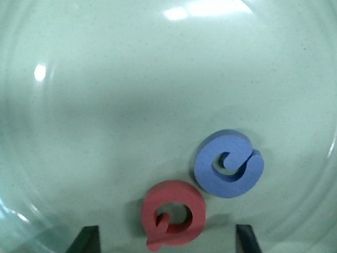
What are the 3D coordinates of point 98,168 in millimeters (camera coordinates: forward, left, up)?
(165, 34, -20)

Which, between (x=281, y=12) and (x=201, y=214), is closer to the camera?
(x=281, y=12)

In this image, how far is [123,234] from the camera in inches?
6.82

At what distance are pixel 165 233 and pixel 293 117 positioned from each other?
0.083m

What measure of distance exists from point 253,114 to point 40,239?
11.8cm

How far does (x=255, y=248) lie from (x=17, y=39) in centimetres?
13.4

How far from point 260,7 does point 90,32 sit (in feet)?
0.246

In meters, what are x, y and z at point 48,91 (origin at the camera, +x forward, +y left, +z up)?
(0.156, 0.055, 0.016)

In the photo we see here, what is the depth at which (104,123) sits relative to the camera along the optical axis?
15.9cm

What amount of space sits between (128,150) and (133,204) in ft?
0.094

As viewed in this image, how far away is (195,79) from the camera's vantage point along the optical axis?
0.492 ft

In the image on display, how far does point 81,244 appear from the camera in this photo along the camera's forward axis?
13.8 centimetres

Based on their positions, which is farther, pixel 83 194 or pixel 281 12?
pixel 83 194

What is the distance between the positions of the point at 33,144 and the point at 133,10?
7.9 cm

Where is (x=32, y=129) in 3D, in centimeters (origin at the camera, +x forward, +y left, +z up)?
(16.1, 6.4, -0.2)

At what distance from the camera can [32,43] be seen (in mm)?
150

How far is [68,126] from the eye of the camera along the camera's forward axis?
0.160 metres

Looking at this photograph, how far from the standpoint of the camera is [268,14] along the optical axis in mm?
139

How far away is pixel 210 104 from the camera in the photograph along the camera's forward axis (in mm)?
153

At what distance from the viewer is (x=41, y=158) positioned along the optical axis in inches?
6.48
